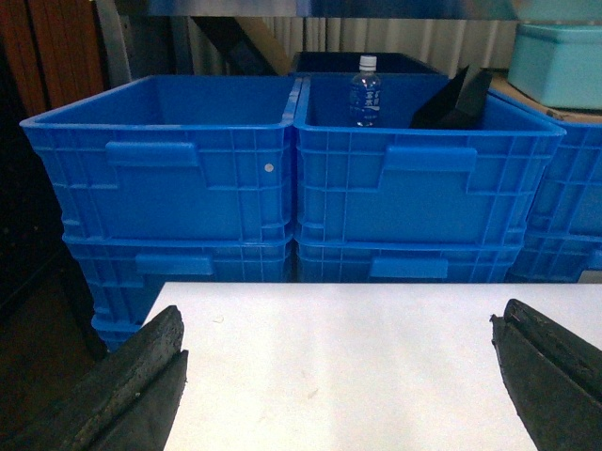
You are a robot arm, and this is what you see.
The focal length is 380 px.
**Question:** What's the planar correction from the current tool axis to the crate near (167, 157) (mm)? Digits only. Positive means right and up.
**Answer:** (-164, -73)

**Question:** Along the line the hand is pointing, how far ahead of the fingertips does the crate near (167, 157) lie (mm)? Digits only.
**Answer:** 337

